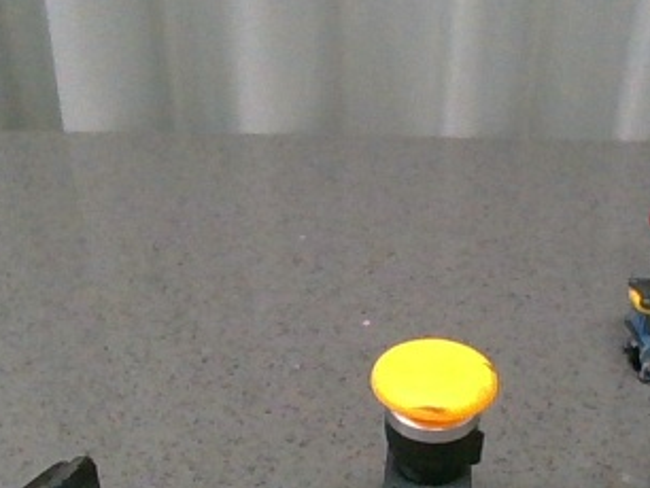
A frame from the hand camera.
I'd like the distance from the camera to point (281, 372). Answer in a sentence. Seen from the camera, point (281, 372) lies at a depth of 38.8 cm.
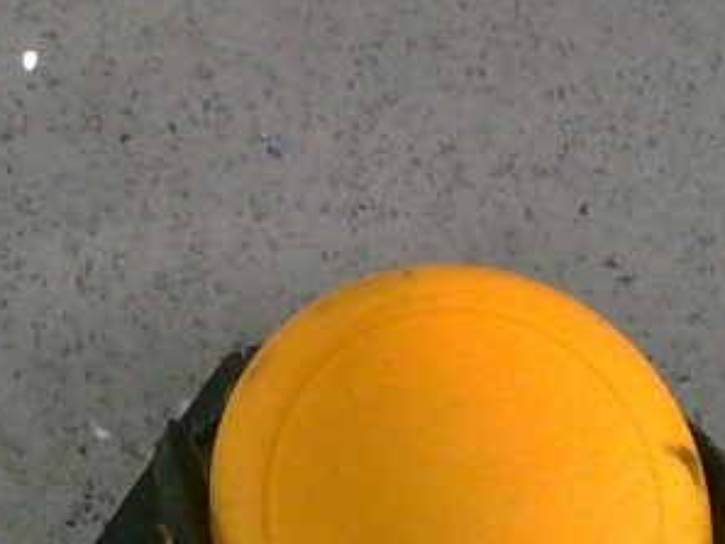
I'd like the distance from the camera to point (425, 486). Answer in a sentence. Seen from the camera, point (425, 486) lies at a depth of 7.3 cm.
